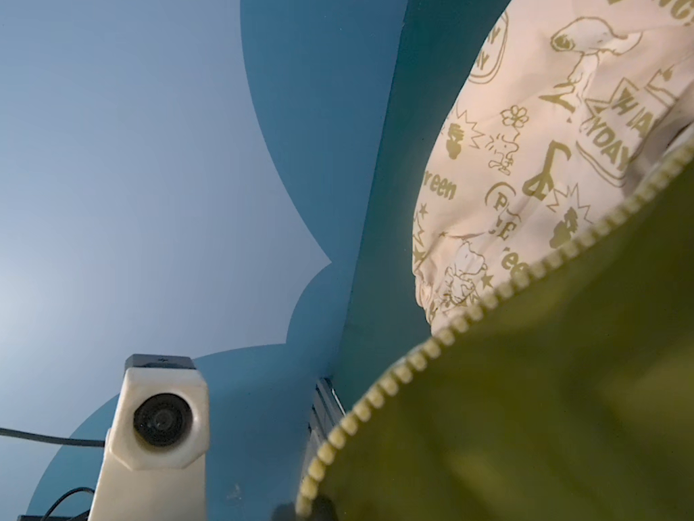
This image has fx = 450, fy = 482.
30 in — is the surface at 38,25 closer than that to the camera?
Yep.
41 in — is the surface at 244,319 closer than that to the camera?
Yep.
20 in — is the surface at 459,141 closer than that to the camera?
Yep.
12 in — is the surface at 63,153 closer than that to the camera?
Nope.
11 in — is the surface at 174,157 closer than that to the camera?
Nope.
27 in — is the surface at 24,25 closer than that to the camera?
Yep.
